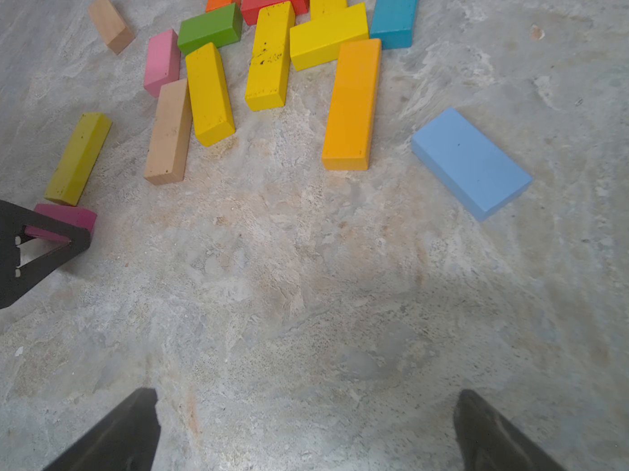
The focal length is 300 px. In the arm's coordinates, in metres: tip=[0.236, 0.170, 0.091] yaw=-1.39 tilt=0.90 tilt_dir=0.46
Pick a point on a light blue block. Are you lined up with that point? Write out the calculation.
Light blue block: pixel (470, 164)
Spot straight below the gripper: (353, 385)
Error right in the image: about 0.074 m
Error up in the image: about 0.106 m
Image right, in the arm's axes = (cos(yaw), sin(yaw)) = (cos(-1.39), sin(-1.39)) = (0.180, -0.984)
Image up, in the arm's axes = (-sin(yaw), cos(yaw)) = (0.984, 0.180)
Move = error right * image right + error up * image up = 0.074 * (0.180, -0.984) + 0.106 * (0.984, 0.180) = (0.118, -0.054) m
Goal = tip + move = (0.236, 0.170) + (0.118, -0.054) = (0.354, 0.116) m
Distance to move = sqrt(0.118^2 + (-0.054)^2) = 0.130 m
Lined up (within 0.02 m)? 0.130 >= 0.02, so no
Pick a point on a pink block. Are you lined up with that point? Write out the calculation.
Pink block: pixel (163, 52)
Spot straight below the gripper: (353, 385)
Error right in the image: about -0.169 m
Error up in the image: about 0.275 m
Image right, in the arm's axes = (cos(yaw), sin(yaw)) = (cos(-1.39), sin(-1.39)) = (0.180, -0.984)
Image up, in the arm's axes = (-sin(yaw), cos(yaw)) = (0.984, 0.180)
Move = error right * image right + error up * image up = -0.169 * (0.180, -0.984) + 0.275 * (0.984, 0.180) = (0.240, 0.216) m
Goal = tip + move = (0.236, 0.170) + (0.240, 0.216) = (0.476, 0.386) m
Distance to move = sqrt(0.240^2 + 0.216^2) = 0.323 m
Lined up (within 0.02 m)? 0.323 >= 0.02, so no
